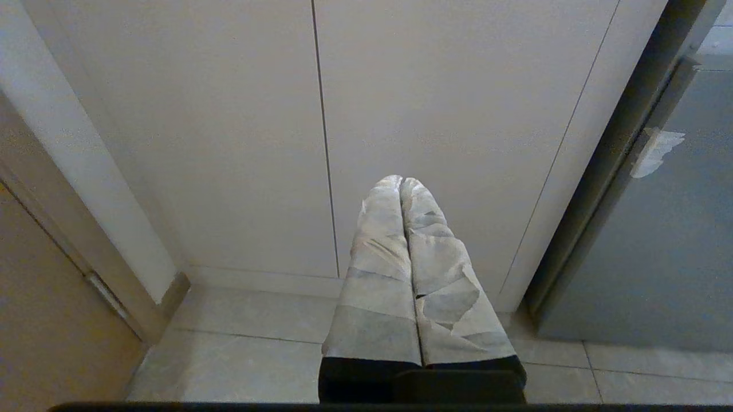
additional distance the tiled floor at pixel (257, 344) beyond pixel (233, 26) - 469 mm
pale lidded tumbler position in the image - Can't see any pale lidded tumbler
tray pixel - No tray in view
